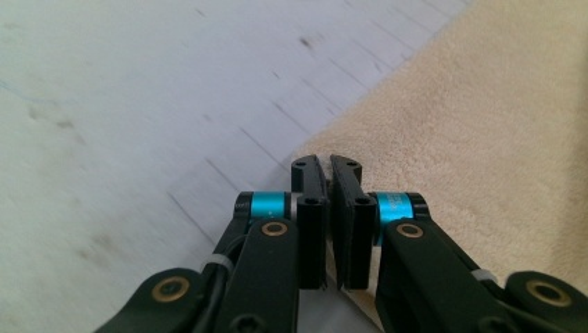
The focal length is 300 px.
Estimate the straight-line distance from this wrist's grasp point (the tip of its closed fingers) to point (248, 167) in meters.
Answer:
0.030

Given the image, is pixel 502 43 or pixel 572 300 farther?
pixel 502 43

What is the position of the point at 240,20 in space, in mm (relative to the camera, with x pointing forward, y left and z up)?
(155, 28, 76)

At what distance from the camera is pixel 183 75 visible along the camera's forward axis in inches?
5.40

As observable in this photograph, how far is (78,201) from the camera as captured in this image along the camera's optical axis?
10.9 centimetres

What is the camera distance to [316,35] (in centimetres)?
15.6

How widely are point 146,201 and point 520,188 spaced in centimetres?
15.4

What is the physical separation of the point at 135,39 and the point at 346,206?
13.2 cm

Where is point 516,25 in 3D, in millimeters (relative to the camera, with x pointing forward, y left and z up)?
(175, -130, 83)

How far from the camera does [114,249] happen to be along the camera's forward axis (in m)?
0.104

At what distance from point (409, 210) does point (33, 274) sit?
0.394 feet

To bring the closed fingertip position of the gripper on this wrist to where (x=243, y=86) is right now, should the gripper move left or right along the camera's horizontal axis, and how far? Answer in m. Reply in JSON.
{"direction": "left", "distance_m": 0.033}

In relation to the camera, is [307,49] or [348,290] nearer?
[348,290]

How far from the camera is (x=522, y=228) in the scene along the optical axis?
0.122m

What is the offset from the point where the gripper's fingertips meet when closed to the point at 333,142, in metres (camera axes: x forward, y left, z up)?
(0.005, -0.006, 0.017)

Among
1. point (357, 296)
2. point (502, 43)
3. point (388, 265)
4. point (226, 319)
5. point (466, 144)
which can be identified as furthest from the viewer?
point (502, 43)

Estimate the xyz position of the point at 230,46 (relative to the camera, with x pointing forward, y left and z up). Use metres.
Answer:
(0.147, 0.031, 0.059)

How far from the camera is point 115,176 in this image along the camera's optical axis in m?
0.115

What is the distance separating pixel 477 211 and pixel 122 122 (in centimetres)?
15.1

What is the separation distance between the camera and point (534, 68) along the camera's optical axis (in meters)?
0.161

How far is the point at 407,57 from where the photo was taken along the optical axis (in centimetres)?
15.5

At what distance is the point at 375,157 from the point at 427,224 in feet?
0.128

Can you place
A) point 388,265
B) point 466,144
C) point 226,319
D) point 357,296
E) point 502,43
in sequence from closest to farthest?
point 226,319 < point 388,265 < point 357,296 < point 466,144 < point 502,43

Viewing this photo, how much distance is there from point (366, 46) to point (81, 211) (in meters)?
0.147

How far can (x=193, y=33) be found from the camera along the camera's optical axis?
148 millimetres

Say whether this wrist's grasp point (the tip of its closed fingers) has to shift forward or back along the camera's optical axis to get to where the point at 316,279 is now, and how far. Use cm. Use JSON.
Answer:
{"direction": "back", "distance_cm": 3.3}

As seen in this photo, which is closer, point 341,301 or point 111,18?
point 341,301
